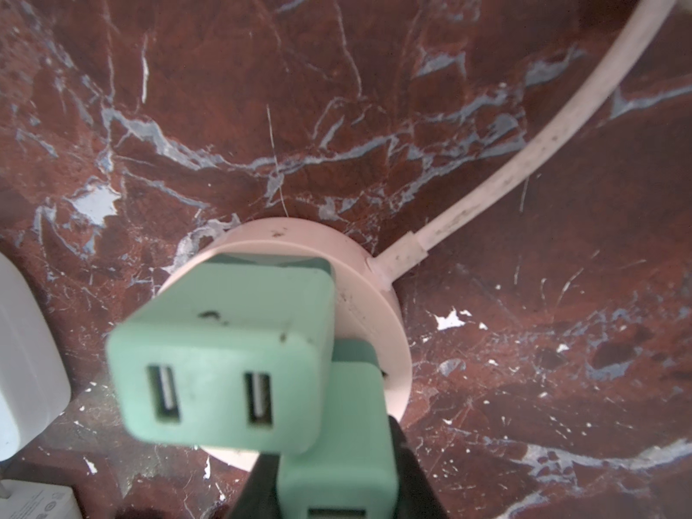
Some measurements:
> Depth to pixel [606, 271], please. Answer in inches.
4.8 inches
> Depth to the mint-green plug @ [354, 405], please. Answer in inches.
3.0 inches
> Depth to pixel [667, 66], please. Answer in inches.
3.9 inches
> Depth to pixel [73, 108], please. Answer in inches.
4.1 inches
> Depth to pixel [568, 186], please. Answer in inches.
4.4 inches
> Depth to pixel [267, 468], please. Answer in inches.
2.8 inches
